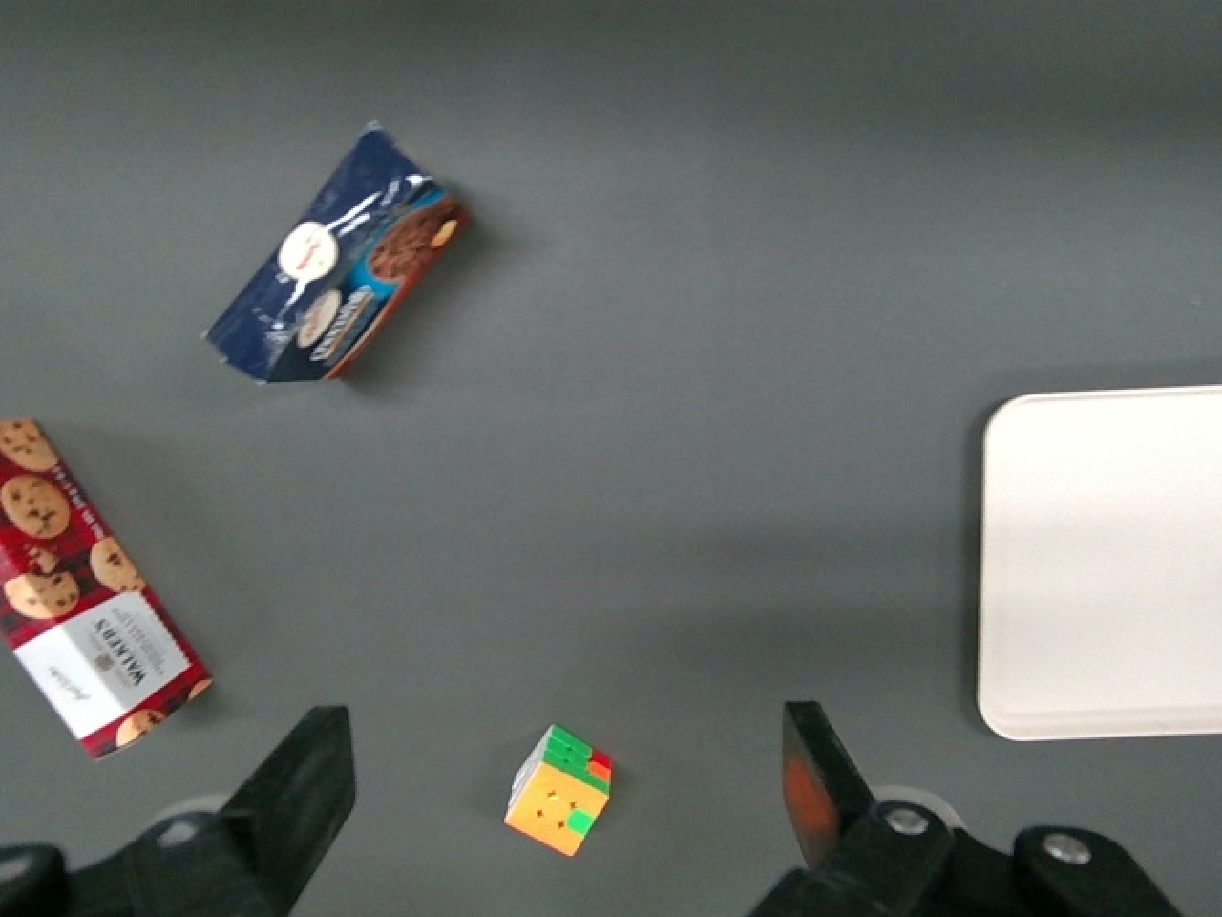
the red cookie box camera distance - 508 mm
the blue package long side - 154 mm
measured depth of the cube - 513 mm
